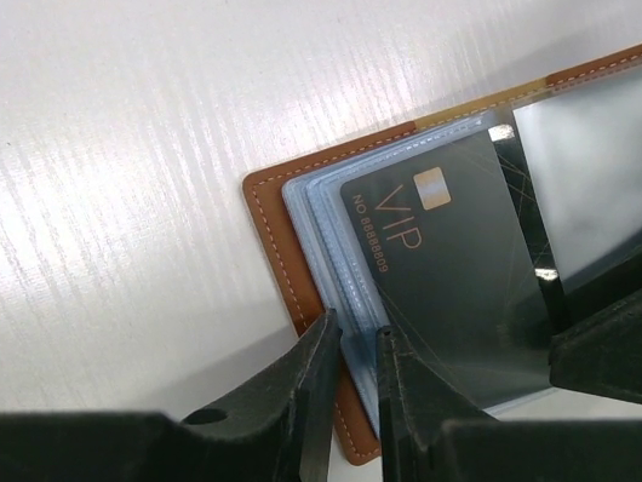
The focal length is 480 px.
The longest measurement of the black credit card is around 3.4 in.
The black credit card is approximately 1.9 in in width.
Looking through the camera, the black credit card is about 5.8 in away.
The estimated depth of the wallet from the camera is 5.9 in.
